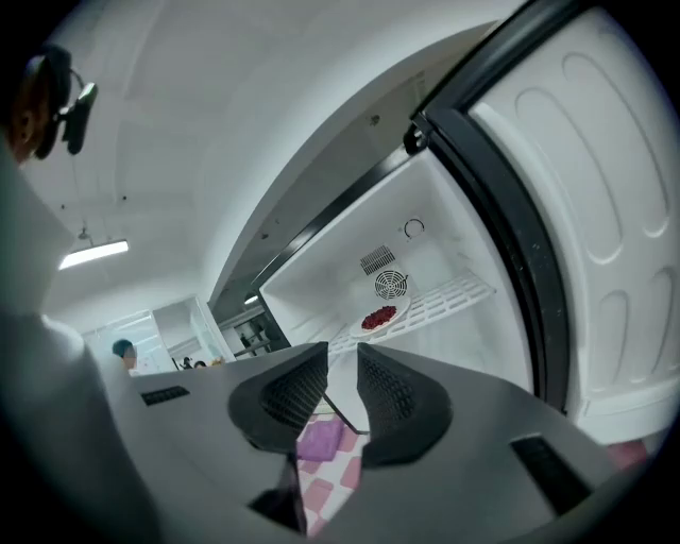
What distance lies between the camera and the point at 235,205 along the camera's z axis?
1.538 meters

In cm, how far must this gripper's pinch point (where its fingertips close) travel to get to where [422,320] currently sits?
18.3

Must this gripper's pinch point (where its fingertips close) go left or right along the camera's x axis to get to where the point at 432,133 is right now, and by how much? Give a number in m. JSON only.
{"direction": "right", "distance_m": 0.088}

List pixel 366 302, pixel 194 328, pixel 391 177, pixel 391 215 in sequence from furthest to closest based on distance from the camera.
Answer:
pixel 194 328 → pixel 366 302 → pixel 391 215 → pixel 391 177

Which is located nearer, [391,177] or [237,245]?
[391,177]

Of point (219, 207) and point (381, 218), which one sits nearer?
point (381, 218)

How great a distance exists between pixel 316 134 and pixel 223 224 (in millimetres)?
1574

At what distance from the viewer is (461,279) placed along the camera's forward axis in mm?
268

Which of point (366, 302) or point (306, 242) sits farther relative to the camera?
point (366, 302)

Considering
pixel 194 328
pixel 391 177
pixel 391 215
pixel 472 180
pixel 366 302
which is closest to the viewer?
pixel 472 180

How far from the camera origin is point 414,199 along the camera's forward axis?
0.244 meters

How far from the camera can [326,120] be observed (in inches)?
34.70

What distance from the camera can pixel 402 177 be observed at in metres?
0.169

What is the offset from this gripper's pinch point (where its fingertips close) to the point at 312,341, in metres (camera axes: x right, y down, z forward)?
(-0.056, 0.113, 0.241)

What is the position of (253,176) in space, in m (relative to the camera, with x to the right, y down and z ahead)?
(-0.836, -0.891, 1.314)

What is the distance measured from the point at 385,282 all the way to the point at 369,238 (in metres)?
0.116

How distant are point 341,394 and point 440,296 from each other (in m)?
0.311

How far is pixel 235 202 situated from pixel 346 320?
182.8 cm

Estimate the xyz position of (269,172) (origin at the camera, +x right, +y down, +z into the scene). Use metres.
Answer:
(-0.614, -0.839, 1.205)

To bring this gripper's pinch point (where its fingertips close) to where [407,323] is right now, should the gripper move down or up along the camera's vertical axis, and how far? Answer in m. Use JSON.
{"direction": "down", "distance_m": 0.037}

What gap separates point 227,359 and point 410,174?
3.574 metres

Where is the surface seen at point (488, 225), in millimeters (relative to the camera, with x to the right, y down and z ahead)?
(150, -44, 126)

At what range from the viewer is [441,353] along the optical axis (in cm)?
37.4

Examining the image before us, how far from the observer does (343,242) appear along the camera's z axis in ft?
0.995

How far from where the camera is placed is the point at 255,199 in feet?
4.425

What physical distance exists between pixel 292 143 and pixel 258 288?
1.263m

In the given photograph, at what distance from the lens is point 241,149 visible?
1.333m
